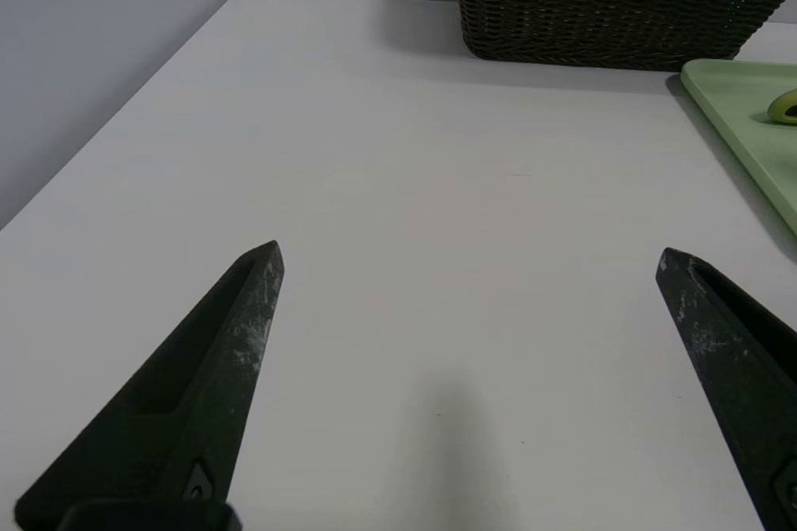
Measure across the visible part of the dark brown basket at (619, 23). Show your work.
Physical size ≈ 24.1 cm
Edge pixels: (461, 29), (757, 29)
Size in pixels = 757 − 461 = 296 px
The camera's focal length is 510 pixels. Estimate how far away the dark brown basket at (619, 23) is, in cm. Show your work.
Distance = focal length × physical size / size in pixels = 510 × 24.1 / 296 = 41.5 cm
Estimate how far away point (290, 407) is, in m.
0.19
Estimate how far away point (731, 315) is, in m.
0.10
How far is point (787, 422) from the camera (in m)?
0.08
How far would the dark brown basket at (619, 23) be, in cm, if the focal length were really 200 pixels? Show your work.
Distance = focal length × physical size / size in pixels = 200 × 24.1 / 296 = 16.3 cm
